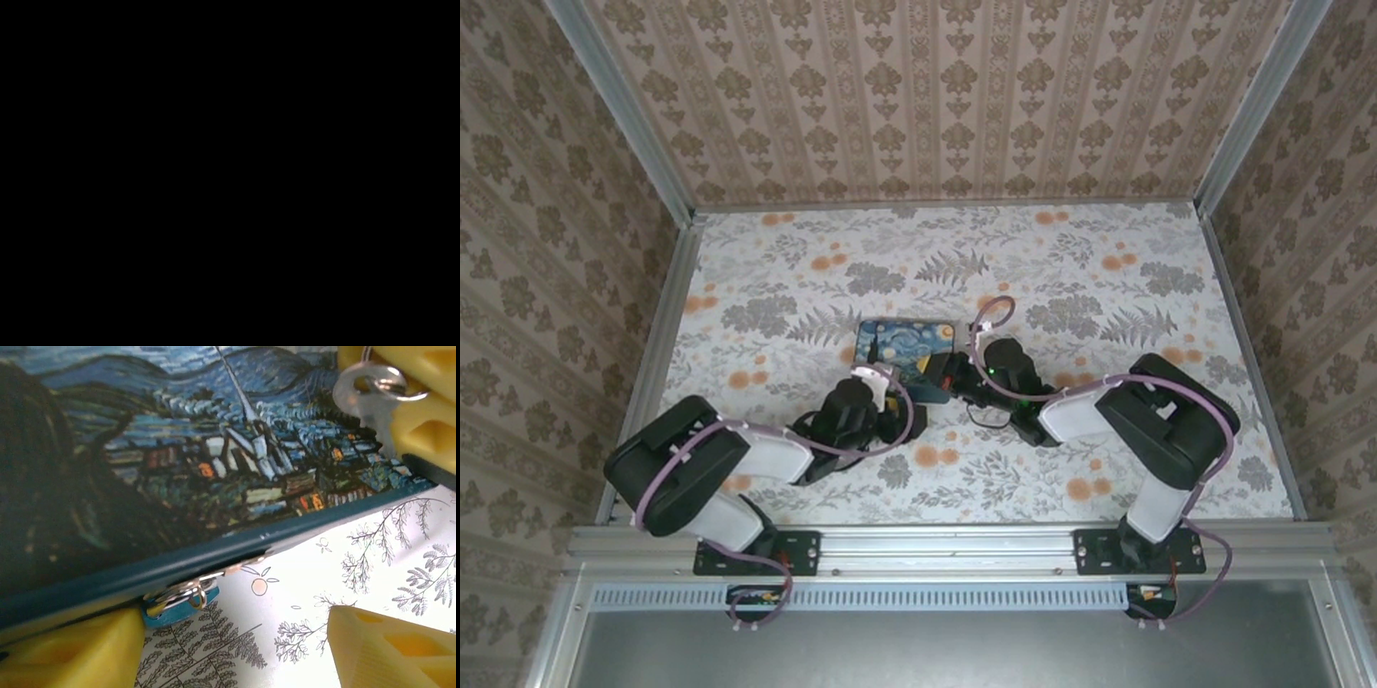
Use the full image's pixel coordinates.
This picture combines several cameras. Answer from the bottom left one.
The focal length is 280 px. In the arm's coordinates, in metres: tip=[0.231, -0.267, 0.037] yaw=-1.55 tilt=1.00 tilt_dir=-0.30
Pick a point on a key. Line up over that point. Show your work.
Key: at (370, 403)
Where the gripper would land: (210, 625)
Error right in the image ≈ 0.003 m
Error up in the image ≈ 0.038 m
Image right, in the arm's axes = (cos(yaw), sin(yaw)) = (cos(-1.55), sin(-1.55)) = (0.021, -1.000)
Image up, in the arm's axes = (-sin(yaw), cos(yaw)) = (1.000, 0.021)
Move = error right × image right + error up × image up = 0.003 × (0.021, -1.000) + 0.038 × (1.000, 0.021) = (0.038, -0.002) m
New position = tip + move = (0.231, -0.267) + (0.038, -0.002) = (0.269, -0.269) m
Distance to move = √(0.038² + (-0.002)²) = 0.038 m
Lined up to begin with (within 0.02 m)? 0.038 ≥ 0.02, so no
